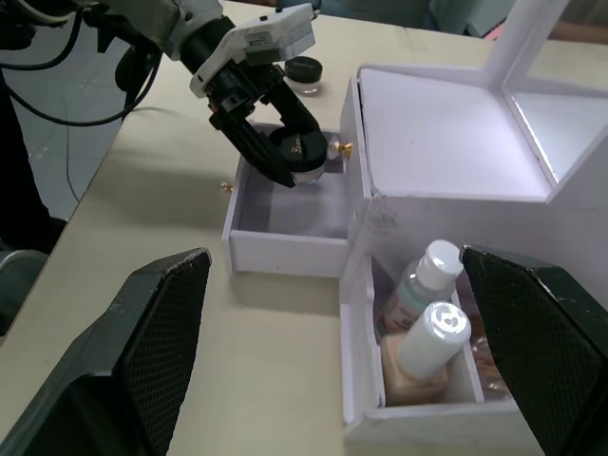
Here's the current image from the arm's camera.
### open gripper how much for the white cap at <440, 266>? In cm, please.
2.1cm

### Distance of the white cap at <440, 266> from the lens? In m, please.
Somewhere near 0.208m.

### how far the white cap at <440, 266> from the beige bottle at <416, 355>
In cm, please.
I get 5.0cm.

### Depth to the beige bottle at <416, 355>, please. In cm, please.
19.5cm or so.

